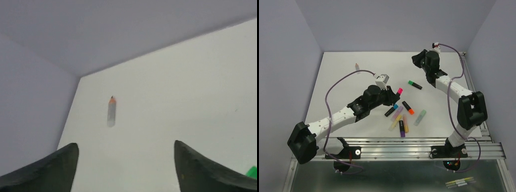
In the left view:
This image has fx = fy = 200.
From the hand's current position, the pale pen @ 111,111 is to the left.
Along the gripper's pointing direction, the pale pen @ 111,111 lies ahead of the fingertips by 32.0 centimeters.
